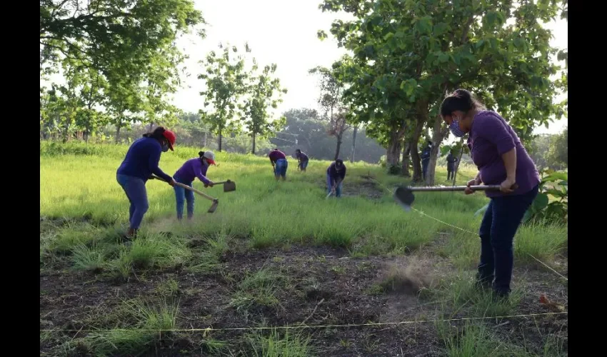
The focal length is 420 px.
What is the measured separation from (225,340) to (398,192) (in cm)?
189

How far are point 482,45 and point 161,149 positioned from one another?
560 cm

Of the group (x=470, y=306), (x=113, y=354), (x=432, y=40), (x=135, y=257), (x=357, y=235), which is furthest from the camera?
(x=432, y=40)

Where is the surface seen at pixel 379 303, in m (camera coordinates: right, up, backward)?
(0.63, -1.03, -3.44)

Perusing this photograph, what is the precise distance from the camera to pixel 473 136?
10.8 ft

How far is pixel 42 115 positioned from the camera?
17.4 meters

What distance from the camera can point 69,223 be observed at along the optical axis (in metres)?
6.08

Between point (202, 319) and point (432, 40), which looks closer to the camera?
point (202, 319)

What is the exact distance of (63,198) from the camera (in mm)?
8039

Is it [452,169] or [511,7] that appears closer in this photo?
[511,7]

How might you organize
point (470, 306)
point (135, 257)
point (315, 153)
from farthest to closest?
point (315, 153), point (135, 257), point (470, 306)

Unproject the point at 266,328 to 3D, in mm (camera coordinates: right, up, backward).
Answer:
(-240, -978, -2727)

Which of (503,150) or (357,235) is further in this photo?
(357,235)

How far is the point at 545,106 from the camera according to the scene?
913 cm

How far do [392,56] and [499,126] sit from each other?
269 inches

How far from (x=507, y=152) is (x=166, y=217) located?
5261 mm

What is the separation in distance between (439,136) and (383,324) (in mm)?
7866

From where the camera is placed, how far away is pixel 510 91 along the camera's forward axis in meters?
9.16

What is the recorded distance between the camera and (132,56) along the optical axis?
329 inches

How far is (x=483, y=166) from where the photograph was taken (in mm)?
3312

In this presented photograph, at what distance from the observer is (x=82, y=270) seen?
13.6 feet

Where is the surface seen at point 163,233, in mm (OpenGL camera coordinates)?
(-1770, -698, -5262)

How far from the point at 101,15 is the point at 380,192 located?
7.98 m
